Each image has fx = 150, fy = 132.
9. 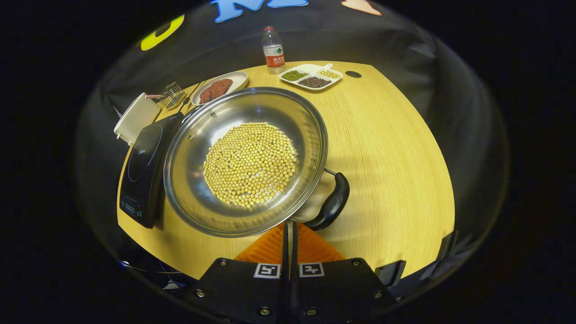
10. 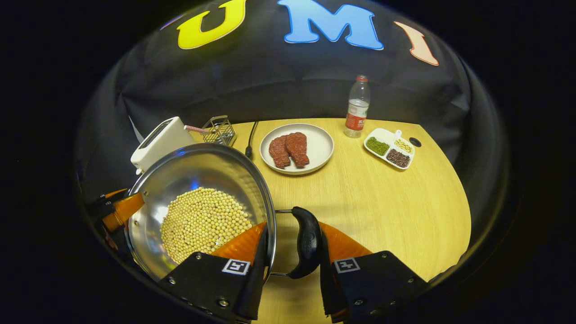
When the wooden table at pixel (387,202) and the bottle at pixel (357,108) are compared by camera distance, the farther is the bottle.
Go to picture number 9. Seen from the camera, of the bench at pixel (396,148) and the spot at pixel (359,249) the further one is the bench at pixel (396,148).
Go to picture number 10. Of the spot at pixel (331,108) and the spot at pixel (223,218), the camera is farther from the spot at pixel (331,108).
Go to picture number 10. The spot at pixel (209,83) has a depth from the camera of 0.406 meters.
